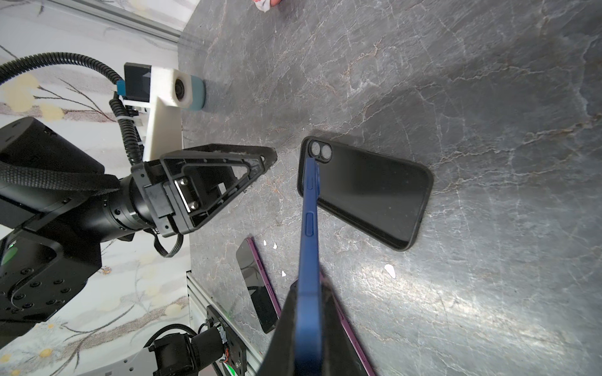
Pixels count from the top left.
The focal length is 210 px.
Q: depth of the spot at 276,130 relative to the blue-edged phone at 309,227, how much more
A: 219 mm
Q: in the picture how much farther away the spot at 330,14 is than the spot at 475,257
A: 80 mm
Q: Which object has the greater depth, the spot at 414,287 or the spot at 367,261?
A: the spot at 367,261
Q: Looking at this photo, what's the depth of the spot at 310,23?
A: 257 mm
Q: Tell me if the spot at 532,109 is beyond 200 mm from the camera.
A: no
